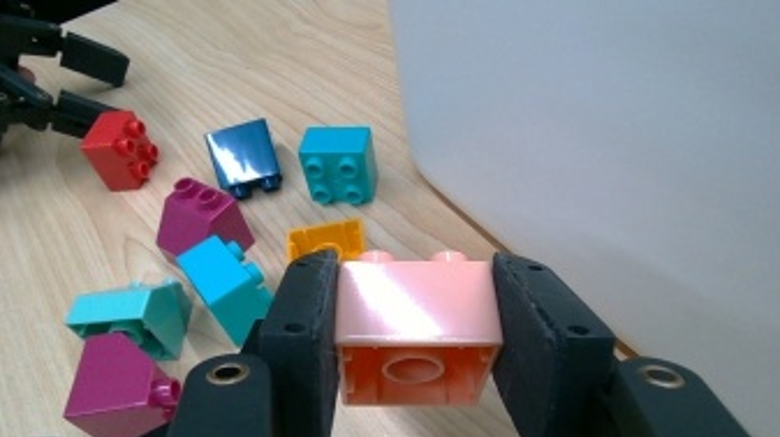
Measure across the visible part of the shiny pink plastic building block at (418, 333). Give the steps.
Actual size ≈ 3.3 cm
Opposite edges: (418, 262), (418, 403)
Size in pixels = 403 − 262 = 141 px
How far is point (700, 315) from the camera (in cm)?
13.4
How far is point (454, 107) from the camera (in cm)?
18.2
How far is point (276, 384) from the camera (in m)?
0.076
